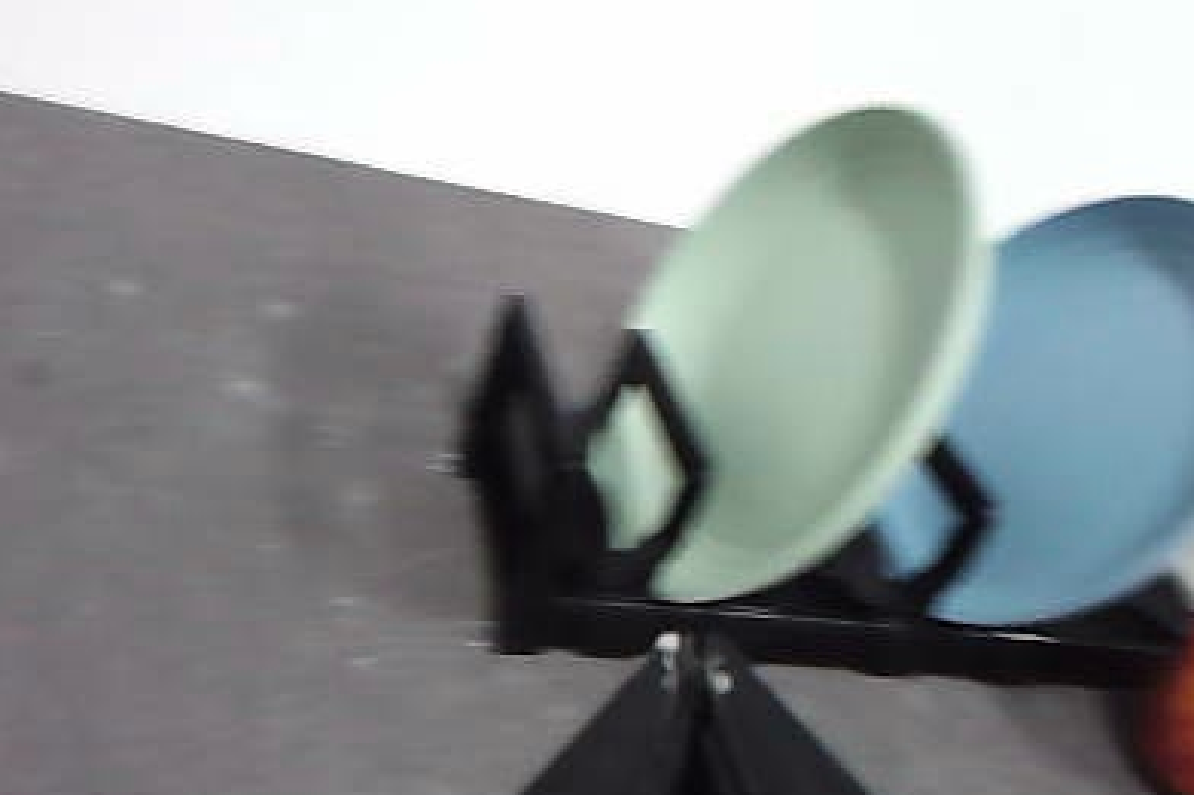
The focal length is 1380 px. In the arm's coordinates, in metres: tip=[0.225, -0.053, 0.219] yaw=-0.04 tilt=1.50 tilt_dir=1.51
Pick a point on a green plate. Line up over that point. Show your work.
Green plate: at (814, 351)
Going straight down, the gripper lands: below the picture
Offset right in the picture: about 0.081 m
Offset up in the picture: about 0.383 m
Picture right, in the arm's axes = (cos(yaw), sin(yaw)) = (cos(-0.04), sin(-0.04)) = (0.999, -0.040)
Picture up, in the arm's axes = (-sin(yaw), cos(yaw)) = (0.040, 0.999)
Move = offset right * picture right + offset up * picture up = 0.081 * (0.999, -0.040) + 0.383 * (0.040, 0.999) = (0.096, 0.379) m
Goal = tip + move = (0.225, -0.053) + (0.096, 0.379) = (0.321, 0.326) m
Distance to move = sqrt(0.096^2 + 0.379^2) = 0.391 m
Lined up already (within 0.02 m)? 0.391 >= 0.02, so no
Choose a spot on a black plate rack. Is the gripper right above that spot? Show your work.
Black plate rack: at (534, 498)
Going straight down, the gripper lands: below the picture
Offset right in the picture: about -0.006 m
Offset up in the picture: about 0.305 m
Picture right, in the arm's axes = (cos(yaw), sin(yaw)) = (cos(-0.04), sin(-0.04)) = (0.999, -0.040)
Picture up, in the arm's axes = (-sin(yaw), cos(yaw)) = (0.040, 0.999)
Move = offset right * picture right + offset up * picture up = -0.006 * (0.999, -0.040) + 0.305 * (0.040, 0.999) = (0.006, 0.305) m
Goal = tip + move = (0.225, -0.053) + (0.006, 0.305) = (0.231, 0.252) m
Distance to move = sqrt(0.006^2 + 0.305^2) = 0.305 m
Lined up (within 0.02 m)? 0.305 >= 0.02, so no
